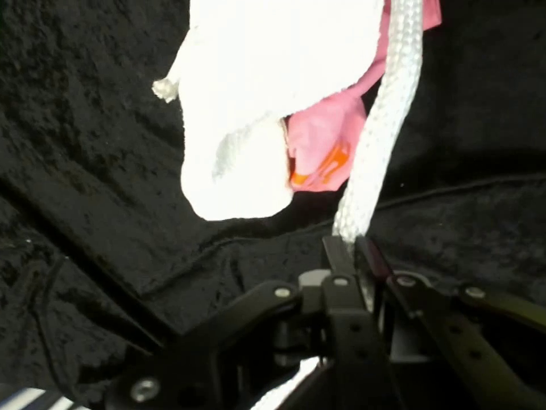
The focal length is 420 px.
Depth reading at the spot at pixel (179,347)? I'd say 3.8 in.
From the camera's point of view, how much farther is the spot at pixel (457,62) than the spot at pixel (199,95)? Estimated 3.5 in.
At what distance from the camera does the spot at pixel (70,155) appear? Around 17.8 in.
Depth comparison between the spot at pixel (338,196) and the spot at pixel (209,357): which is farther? The more distant is the spot at pixel (338,196).
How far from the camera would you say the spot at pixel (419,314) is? It's about 4.1 in away.
